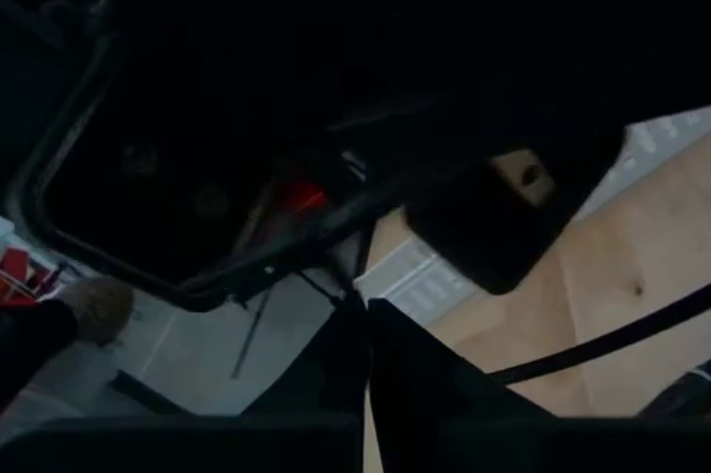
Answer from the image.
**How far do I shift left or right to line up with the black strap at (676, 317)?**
right 16.8 centimeters

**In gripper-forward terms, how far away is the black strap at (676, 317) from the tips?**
about 11.3 centimeters

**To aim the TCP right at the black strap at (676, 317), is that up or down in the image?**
down

